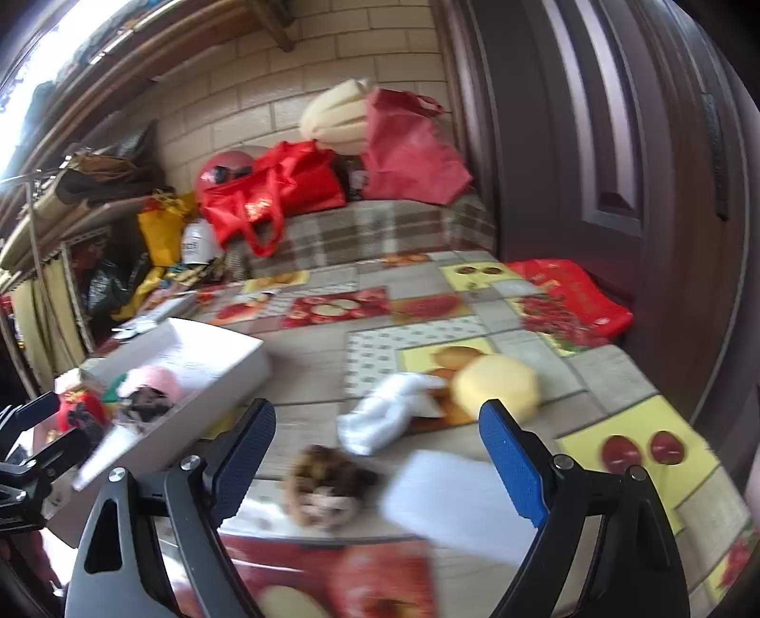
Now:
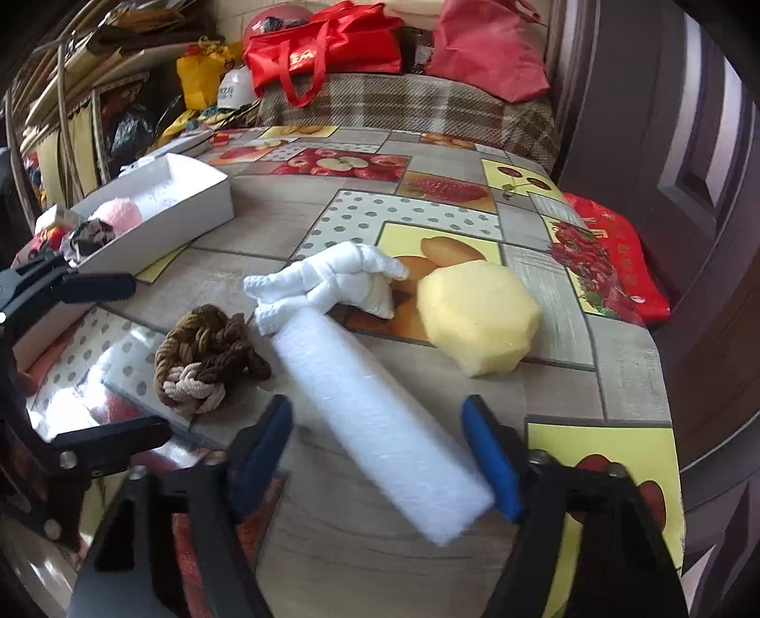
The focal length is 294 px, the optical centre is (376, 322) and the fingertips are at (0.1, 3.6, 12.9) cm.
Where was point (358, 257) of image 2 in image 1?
[415, 382]
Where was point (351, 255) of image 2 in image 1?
[409, 381]
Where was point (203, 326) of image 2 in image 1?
[315, 461]
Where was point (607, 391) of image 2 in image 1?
[600, 397]
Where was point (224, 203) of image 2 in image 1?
[262, 364]
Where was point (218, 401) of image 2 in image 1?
[355, 508]
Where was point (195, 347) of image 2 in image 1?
[316, 477]
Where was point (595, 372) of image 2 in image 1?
[586, 391]
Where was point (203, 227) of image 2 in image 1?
[250, 387]
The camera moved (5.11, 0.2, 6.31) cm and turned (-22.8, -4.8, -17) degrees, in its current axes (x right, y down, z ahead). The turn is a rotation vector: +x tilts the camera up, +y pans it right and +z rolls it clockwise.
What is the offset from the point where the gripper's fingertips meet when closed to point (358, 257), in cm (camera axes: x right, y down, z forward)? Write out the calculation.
In image 1: (415, 382)
Lens distortion: small
Without the rotation = (415, 382) rotated by (22.8, 4.8, 17) degrees = (438, 278)
Shift in x = 438 - 358 = 80 px
Pixels from centre = 438 - 376 = 62 px
Depth = (focal length × move right - pixels from centre × move ahead) / shift = (294 × 5.11 - 62 × 6.31) / 80 = (1502.34 - 391.22) / 80 = 1111.12 / 80 = 13.9 cm
Right of the camera = (x - centre x) × depth / focal length = (358 - 376) × 13.9 / 294 = -0.9 cm
Down from the camera = (y - centre y) × depth / focal length = (257 - 322) × 13.9 / 294 = -3.1 cm
From the fingertips = (right, down, depth) - fingertips = (-0.9, -3.1, 13.9) - (0.1, 3.6, 12.9) = (-1.0, -6.7, 1.0) cm
Between the fingers? no
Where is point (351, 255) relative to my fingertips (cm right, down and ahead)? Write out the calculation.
In image 1: (409, 381)
Lens distortion: small
Without the rotation = (409, 381) rotated by (22.8, 4.8, 17) degrees = (433, 275)
Shift in x = 433 - 351 = 82 px
Pixels from centre = 433 - 376 = 57 px
Depth = (focal length × move right - pixels from centre × move ahead) / shift = (294 × 5.11 - 57 × 6.31) / 82 = (1502.34 - 359.67) / 82 = 1142.67 / 82 = 13.9 cm
Right of the camera = (x - centre x) × depth / focal length = (351 - 376) × 13.9 / 294 = -1.2 cm
Down from the camera = (y - centre y) × depth / focal length = (255 - 322) × 13.9 / 294 = -3.2 cm
From the fingertips = (right, down, depth) - fingertips = (-1.2, -3.2, 13.9) - (0.1, 3.6, 12.9) = (-1.3, -6.8, 1.0) cm
Between the fingers? no
